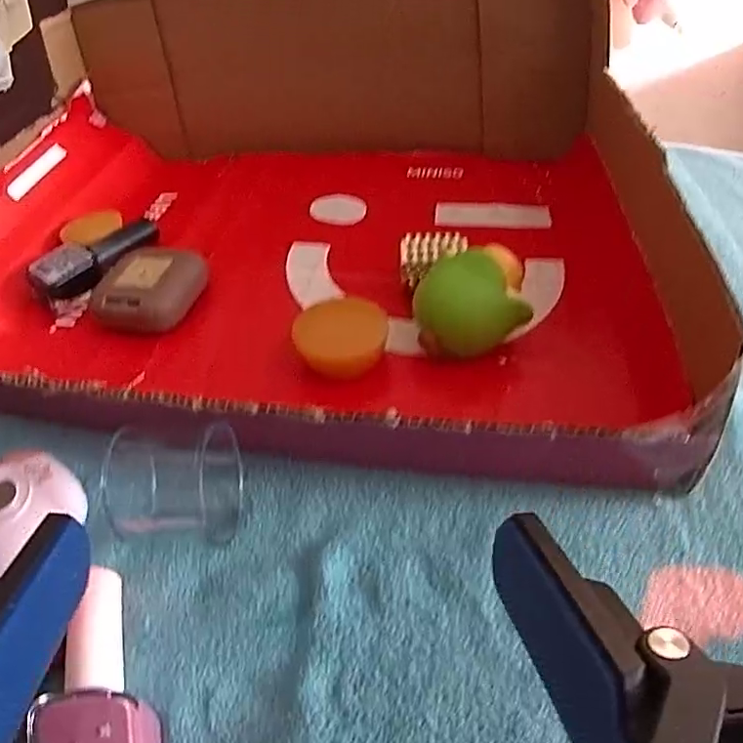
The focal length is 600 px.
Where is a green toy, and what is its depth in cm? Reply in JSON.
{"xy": [467, 310], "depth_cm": 21.7}
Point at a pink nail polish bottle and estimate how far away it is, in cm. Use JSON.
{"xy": [92, 742], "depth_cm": 12.6}
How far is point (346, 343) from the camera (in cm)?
22.5
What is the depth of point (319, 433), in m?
0.18
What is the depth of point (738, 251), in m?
0.27
